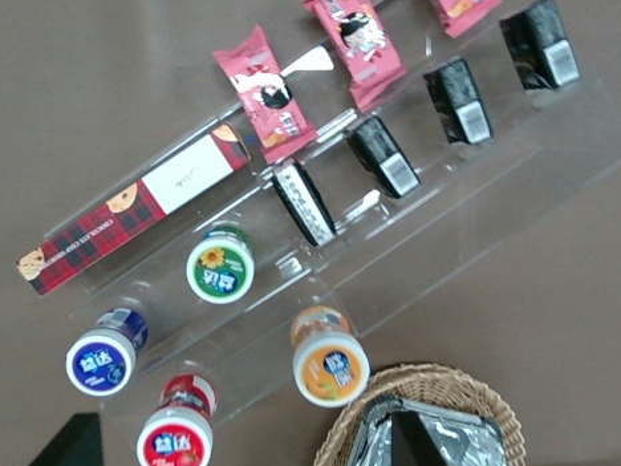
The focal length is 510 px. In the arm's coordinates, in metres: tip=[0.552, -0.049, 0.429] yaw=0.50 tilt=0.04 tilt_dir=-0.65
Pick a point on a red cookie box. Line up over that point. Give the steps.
Red cookie box: pixel (138, 209)
Spot straight below the gripper: (269, 227)
Gap right in the image: about -0.117 m
Gap up in the image: about 0.034 m
Image right, in the arm's axes = (cos(yaw), sin(yaw)) = (cos(0.50), sin(0.50)) = (0.878, 0.479)
Image up, in the arm's axes = (-sin(yaw), cos(yaw)) = (-0.479, 0.878)
Move = gap right * image right + gap up * image up = -0.117 * (0.878, 0.479) + 0.034 * (-0.479, 0.878) = (-0.119, -0.026) m
New position = tip + move = (0.552, -0.049) + (-0.119, -0.026) = (0.433, -0.075) m
Length of the move = sqrt((-0.119)^2 + (-0.026)^2) = 0.122 m
Lined up before the move (within 0.02 m)? 0.122 >= 0.02, so no
